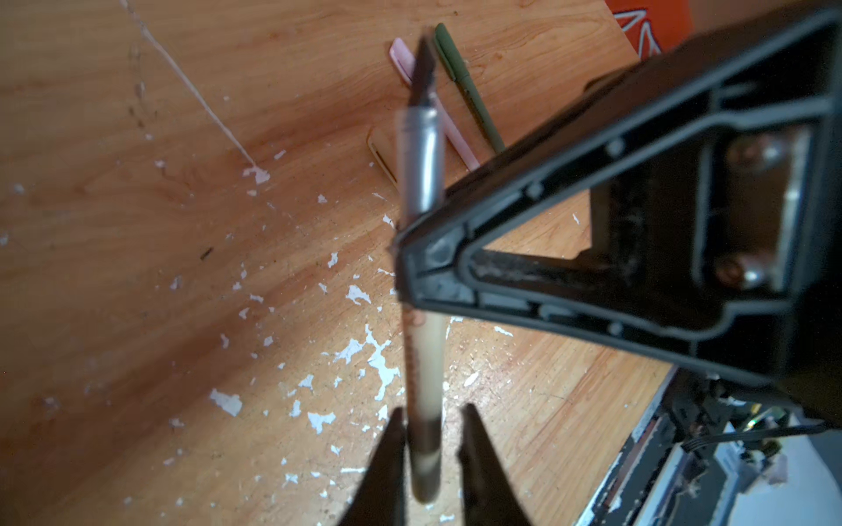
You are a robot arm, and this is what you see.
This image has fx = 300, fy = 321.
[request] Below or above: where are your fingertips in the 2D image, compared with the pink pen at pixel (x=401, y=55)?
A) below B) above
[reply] A) below
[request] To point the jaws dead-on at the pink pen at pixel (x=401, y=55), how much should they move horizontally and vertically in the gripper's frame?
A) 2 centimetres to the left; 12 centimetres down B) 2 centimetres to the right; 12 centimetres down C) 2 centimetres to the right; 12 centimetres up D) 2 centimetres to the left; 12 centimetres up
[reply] D) 2 centimetres to the left; 12 centimetres up
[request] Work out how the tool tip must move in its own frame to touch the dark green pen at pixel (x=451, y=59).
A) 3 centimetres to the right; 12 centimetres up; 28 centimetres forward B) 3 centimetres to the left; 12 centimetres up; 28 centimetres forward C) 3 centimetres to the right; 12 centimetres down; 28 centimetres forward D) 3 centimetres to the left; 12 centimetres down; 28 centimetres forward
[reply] A) 3 centimetres to the right; 12 centimetres up; 28 centimetres forward
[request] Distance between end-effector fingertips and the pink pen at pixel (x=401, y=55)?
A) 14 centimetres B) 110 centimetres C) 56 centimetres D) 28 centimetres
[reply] D) 28 centimetres
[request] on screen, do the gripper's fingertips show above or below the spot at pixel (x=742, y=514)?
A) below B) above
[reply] B) above
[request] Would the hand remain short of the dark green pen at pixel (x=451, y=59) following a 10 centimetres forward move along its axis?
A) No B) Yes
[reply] B) Yes
